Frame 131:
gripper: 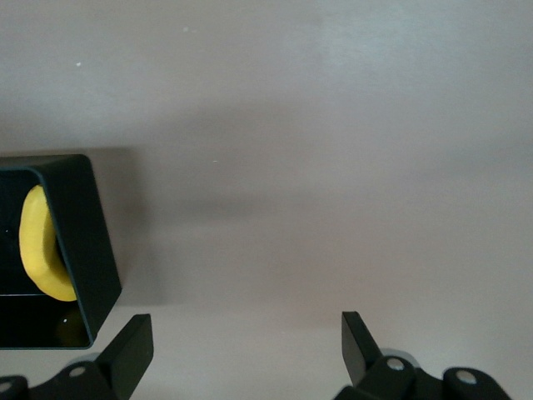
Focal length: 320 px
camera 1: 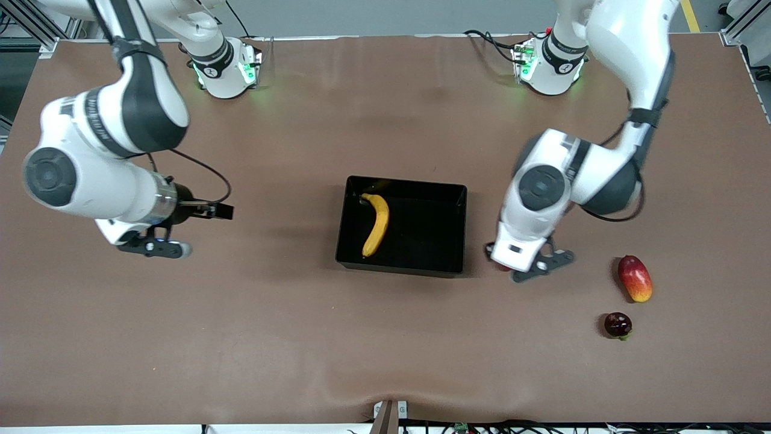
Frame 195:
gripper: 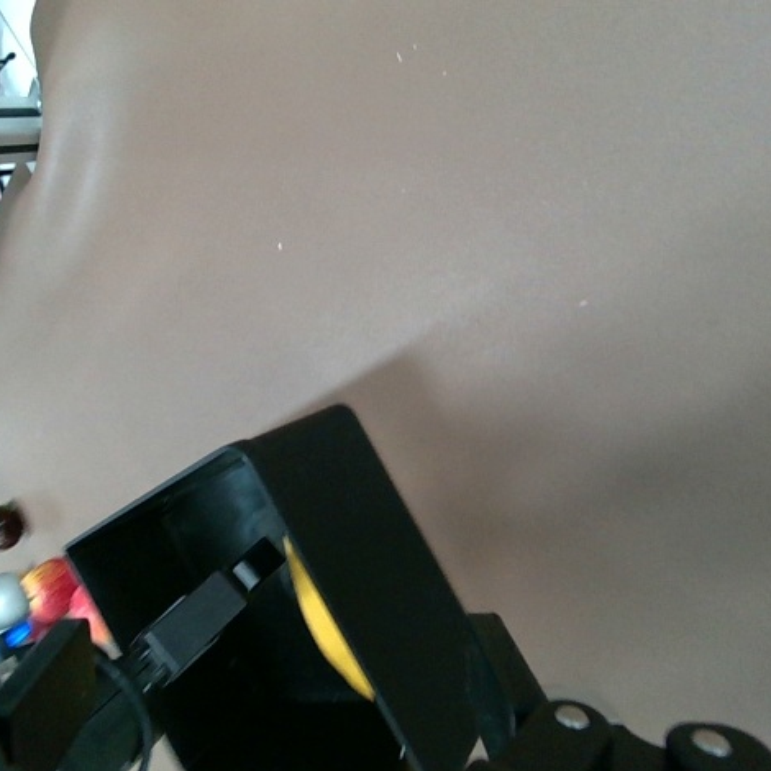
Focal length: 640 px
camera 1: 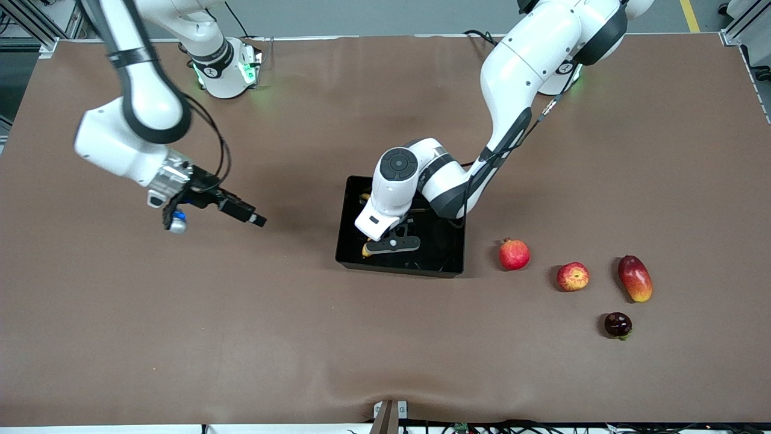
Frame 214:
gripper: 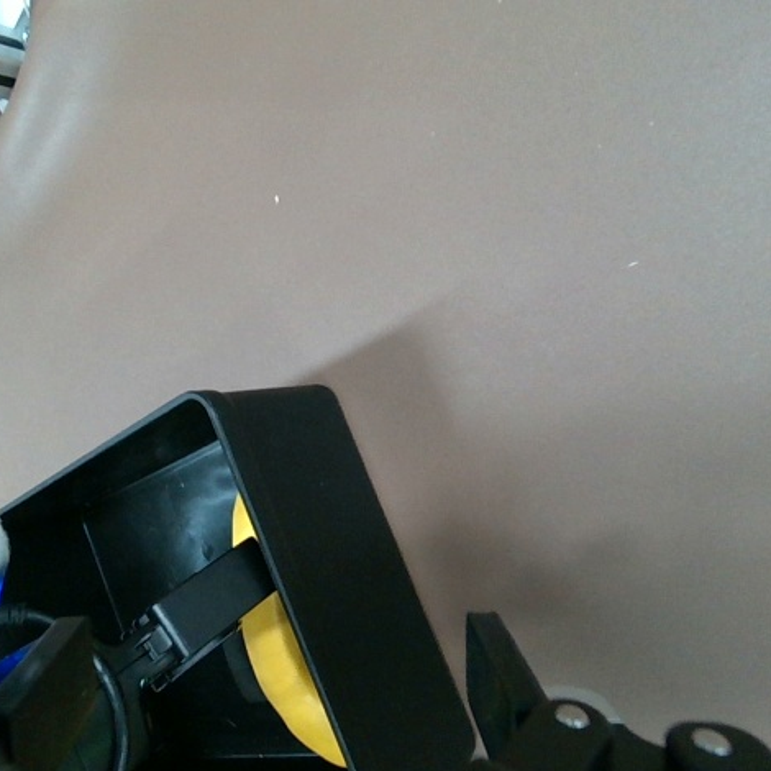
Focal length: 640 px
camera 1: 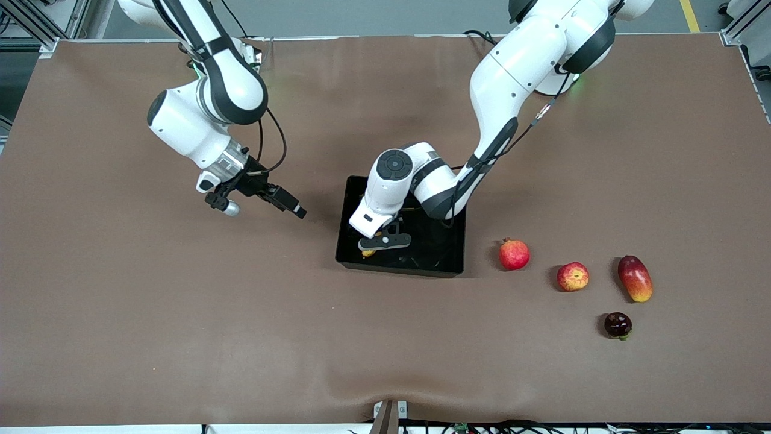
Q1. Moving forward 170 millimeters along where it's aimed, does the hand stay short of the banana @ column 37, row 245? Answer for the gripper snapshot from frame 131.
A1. Yes.

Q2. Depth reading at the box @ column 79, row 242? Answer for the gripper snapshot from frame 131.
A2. 388 millimeters or so.

